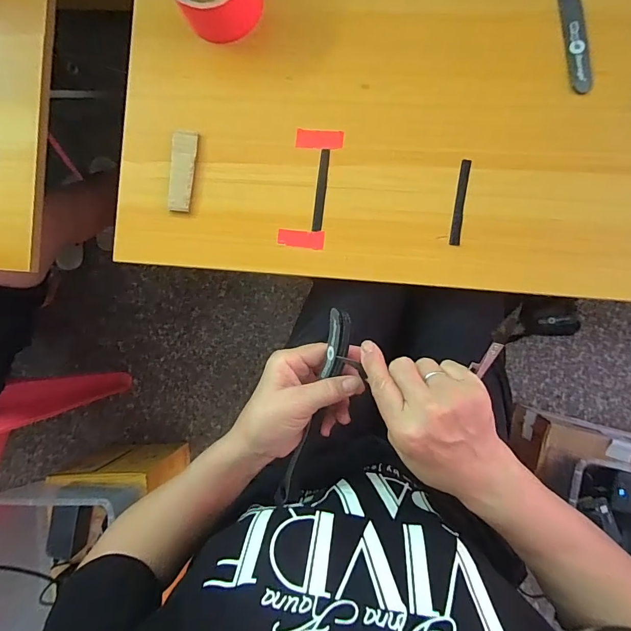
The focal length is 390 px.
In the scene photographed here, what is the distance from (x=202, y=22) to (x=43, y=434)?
42.78 inches

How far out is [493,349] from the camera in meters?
0.287

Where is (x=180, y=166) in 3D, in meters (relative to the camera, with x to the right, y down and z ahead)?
(-0.144, -0.158, 0.415)

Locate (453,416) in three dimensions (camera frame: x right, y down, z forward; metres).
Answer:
(0.097, 0.071, 0.275)

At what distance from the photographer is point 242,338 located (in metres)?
0.993

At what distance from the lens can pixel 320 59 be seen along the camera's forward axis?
1.330 ft

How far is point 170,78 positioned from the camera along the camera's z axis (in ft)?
1.374

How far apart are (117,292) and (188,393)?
33.4 cm

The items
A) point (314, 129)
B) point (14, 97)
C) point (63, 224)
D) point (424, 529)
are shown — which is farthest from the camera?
point (63, 224)

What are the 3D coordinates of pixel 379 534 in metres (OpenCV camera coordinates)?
(0.050, 0.170, 0.303)

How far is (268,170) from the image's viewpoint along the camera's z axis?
0.412 metres

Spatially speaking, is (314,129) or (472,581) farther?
(314,129)

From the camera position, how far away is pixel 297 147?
40.6 centimetres

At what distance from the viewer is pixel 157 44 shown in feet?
1.381

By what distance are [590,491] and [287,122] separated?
0.800 m

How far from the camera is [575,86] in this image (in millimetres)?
377

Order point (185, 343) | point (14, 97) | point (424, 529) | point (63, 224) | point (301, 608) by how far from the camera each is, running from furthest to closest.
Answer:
point (185, 343)
point (63, 224)
point (14, 97)
point (424, 529)
point (301, 608)

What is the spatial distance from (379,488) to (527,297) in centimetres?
62.4

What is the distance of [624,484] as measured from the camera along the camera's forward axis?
2.354 ft

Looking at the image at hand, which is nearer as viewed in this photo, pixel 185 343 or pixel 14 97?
pixel 14 97

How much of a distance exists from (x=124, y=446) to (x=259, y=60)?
986 millimetres

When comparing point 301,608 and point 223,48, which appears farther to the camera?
point 223,48

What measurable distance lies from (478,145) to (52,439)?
1215 mm
